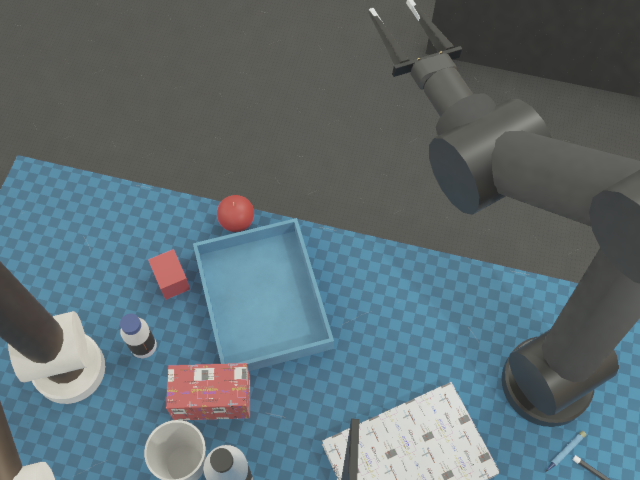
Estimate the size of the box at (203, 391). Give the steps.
Physical size: about 12.3 cm
Edges: (167, 393), (249, 390)
Size in the image = sqrt((249 - 167)^2 + (393 - 390)^2) = 82 px
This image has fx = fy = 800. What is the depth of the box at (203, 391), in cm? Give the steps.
Depth = focal length * physical size / size in the image = 800 * 12.3 / 82 = 120.0 cm
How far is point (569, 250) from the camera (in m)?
2.284
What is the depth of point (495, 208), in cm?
234.2
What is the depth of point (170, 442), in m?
1.203
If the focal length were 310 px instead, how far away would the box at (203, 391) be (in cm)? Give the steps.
Depth = focal length * physical size / size in the image = 310 * 12.3 / 82 = 46.5 cm
